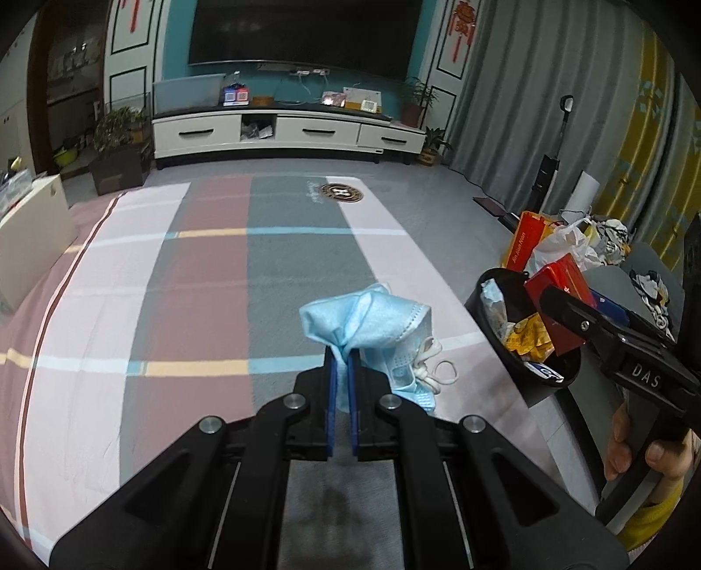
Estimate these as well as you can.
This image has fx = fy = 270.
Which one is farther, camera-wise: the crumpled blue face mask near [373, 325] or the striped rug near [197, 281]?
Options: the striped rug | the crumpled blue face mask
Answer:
the striped rug
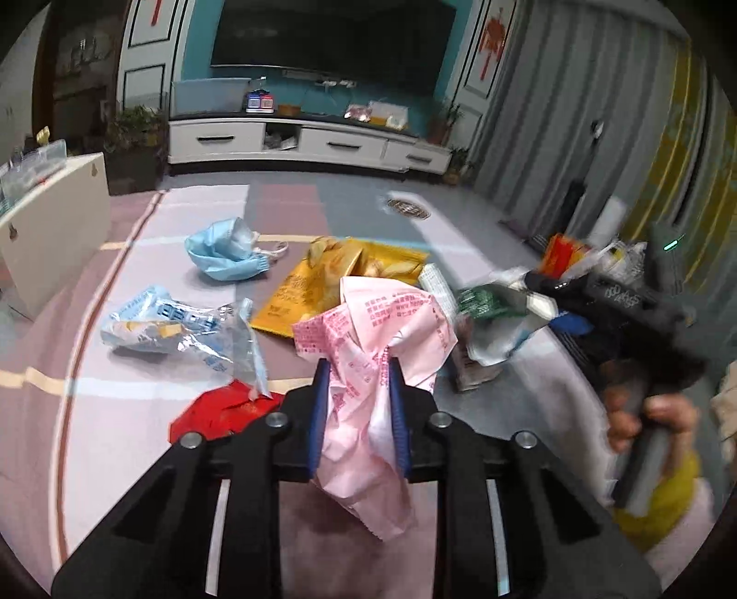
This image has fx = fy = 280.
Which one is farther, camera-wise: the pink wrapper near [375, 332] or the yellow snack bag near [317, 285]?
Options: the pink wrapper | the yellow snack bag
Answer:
the yellow snack bag
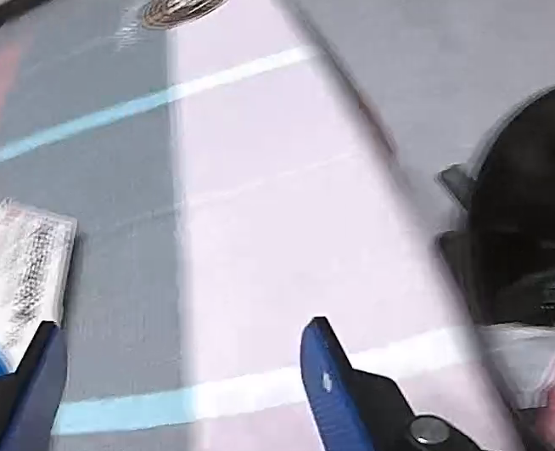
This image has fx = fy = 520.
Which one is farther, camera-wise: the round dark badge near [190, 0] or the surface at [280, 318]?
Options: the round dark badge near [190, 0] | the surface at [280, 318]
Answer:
the round dark badge near [190, 0]
